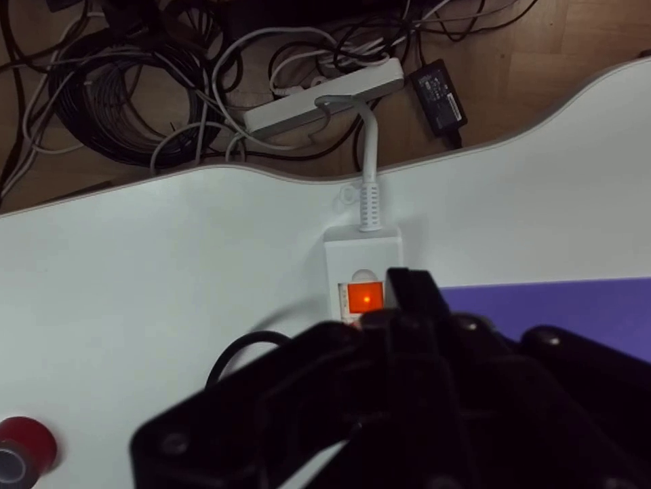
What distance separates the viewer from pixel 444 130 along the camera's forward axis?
0.988 metres

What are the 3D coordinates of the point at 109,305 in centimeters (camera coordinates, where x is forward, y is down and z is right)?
(35.3, 4.4, -15.4)

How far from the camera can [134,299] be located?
0.351m

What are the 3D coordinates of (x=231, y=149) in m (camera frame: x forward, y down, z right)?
(1.008, -0.192, -0.191)

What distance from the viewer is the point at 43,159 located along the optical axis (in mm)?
1051

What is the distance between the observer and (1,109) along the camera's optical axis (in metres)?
1.024

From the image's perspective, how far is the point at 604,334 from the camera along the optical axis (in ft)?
1.138

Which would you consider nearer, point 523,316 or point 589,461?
point 589,461

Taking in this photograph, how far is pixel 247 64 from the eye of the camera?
0.973 meters

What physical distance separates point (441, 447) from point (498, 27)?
1036mm

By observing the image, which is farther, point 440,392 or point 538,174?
point 538,174

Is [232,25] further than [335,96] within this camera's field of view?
Yes

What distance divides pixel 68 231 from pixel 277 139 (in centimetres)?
71.2

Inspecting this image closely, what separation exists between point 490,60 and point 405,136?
0.214 m

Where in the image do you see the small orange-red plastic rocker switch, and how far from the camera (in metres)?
[365,297], 0.302 metres

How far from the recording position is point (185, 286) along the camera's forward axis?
34.7 cm

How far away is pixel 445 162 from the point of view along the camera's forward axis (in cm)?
32.0

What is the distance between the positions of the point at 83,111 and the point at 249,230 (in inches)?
33.64
